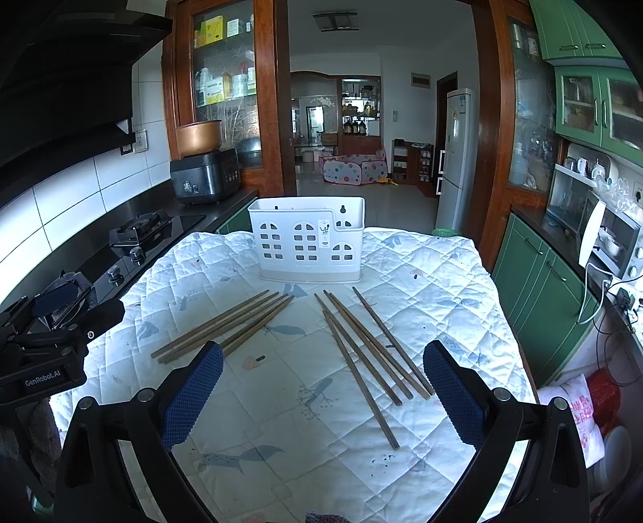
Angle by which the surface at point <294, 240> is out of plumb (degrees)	0 degrees
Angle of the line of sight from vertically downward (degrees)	58 degrees
